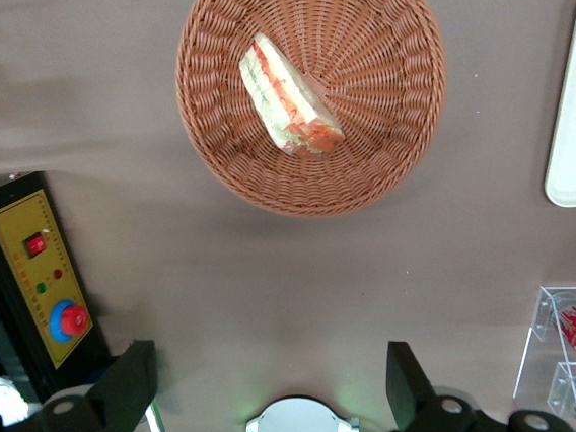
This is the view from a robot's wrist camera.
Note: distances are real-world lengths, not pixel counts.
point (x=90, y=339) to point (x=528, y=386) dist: 71.4 cm
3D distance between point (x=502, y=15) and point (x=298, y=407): 62.6 cm
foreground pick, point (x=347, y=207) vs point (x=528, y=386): point (x=347, y=207)
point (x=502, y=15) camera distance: 43.2 cm
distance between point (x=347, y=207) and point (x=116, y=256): 36.0 cm
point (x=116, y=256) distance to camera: 60.0 cm
